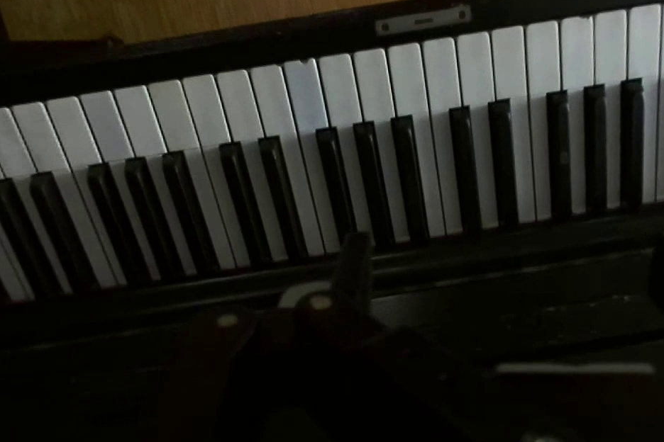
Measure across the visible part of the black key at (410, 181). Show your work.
Actual size ≈ 9.8 cm
Edge pixels: (400, 116), (420, 242)
Apparent size = √((420 - 400)² + (242 - 116)²) = 128 px
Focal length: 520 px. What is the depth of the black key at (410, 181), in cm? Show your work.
Distance from the camera = focal length · actual size / apparent size = 520 · 9.8 / 128 = 39.8 cm
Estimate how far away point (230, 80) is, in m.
0.356
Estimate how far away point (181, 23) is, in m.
1.090
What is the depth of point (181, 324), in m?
0.375
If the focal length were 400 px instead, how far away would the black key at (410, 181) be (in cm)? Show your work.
Distance from the camera = focal length · actual size / apparent size = 400 · 9.8 / 128 = 30.6 cm
